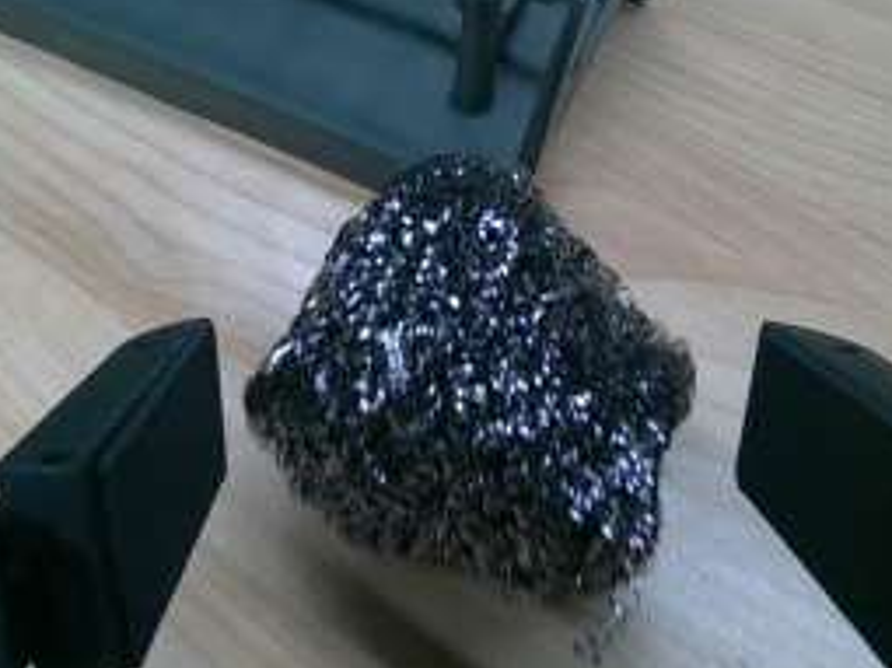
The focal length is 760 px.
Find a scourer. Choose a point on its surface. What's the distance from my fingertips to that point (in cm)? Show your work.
Where the fingertips would meet: at (478, 386), depth ≈ 11.2 cm
Scourer: at (466, 393), depth ≈ 9.1 cm
Ahead = object depth − fingertip depth = 9.1 − 11.2 = -2.1 cm
Right of the fingertips ≈ -0.3 cm
Down from the fingertips ≈ 0.0 cm
Straight-line distance = √(ahead² + right² + down²) = √((-2.1)² + (-0.3)² + 0.0²) = 2.1 cm
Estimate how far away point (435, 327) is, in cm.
9.6
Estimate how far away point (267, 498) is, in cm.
13.3
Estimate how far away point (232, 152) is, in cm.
17.1
